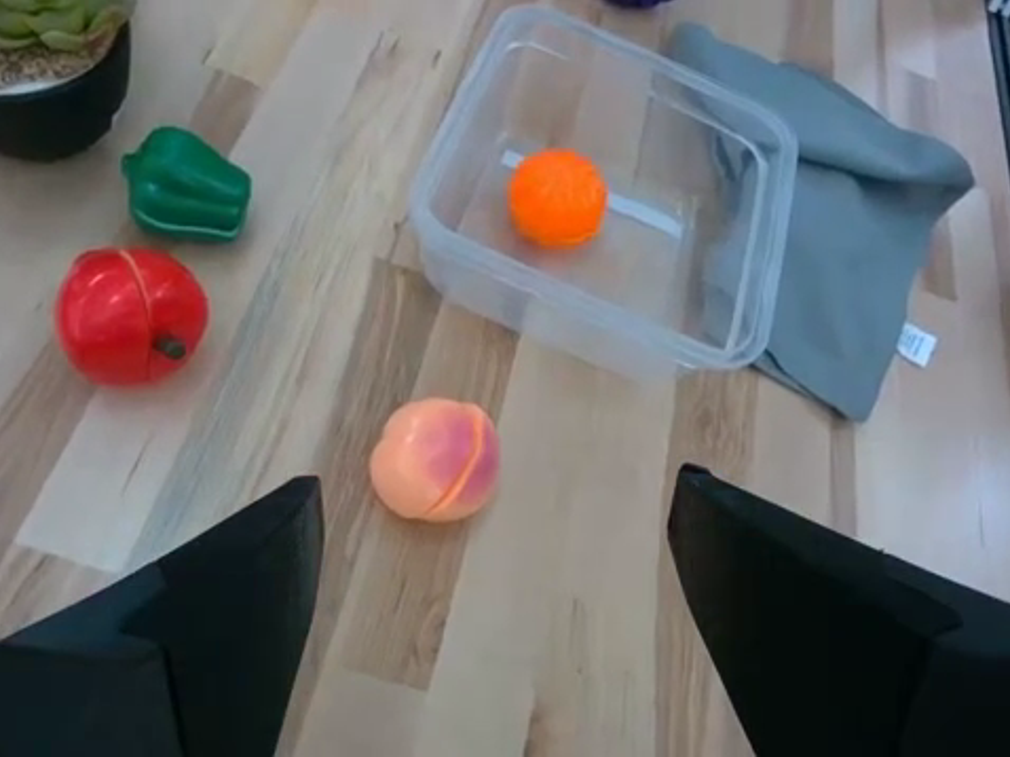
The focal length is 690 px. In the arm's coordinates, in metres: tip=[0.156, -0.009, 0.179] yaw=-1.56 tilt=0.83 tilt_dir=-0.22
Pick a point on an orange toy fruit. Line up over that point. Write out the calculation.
Orange toy fruit: at (556, 189)
Where the gripper would land: (345, 632)
Gap right in the image ~ 0.092 m
Gap up in the image ~ 0.210 m
Image right, in the arm's axes = (cos(yaw), sin(yaw)) = (cos(-1.56), sin(-1.56)) = (0.011, -1.000)
Image up, in the arm's axes = (-sin(yaw), cos(yaw)) = (1.000, 0.011)
Move = gap right * image right + gap up * image up = 0.092 * (0.011, -1.000) + 0.210 * (1.000, 0.011) = (0.211, -0.090) m
Target = tip + move = (0.156, -0.009) + (0.211, -0.090) = (0.367, -0.099) m
Distance to move = sqrt(0.211**2 + (-0.090)**2) = 0.229 m
Lined up before the move (within 0.02 m)? 0.229 >= 0.02, so no
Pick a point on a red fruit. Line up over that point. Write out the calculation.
Red fruit: at (134, 299)
Where the gripper would land: (345, 632)
Gap right in the image ~ -0.094 m
Gap up in the image ~ 0.115 m
Image right, in the arm's axes = (cos(yaw), sin(yaw)) = (cos(-1.56), sin(-1.56)) = (0.011, -1.000)
Image up, in the arm's axes = (-sin(yaw), cos(yaw)) = (1.000, 0.011)
Move = gap right * image right + gap up * image up = -0.094 * (0.011, -1.000) + 0.115 * (1.000, 0.011) = (0.114, 0.095) m
Target = tip + move = (0.156, -0.009) + (0.114, 0.095) = (0.270, 0.086) m
Distance to move = sqrt(0.114**2 + 0.095**2) = 0.148 m
Lined up before the move (within 0.02 m)? 0.148 >= 0.02, so no
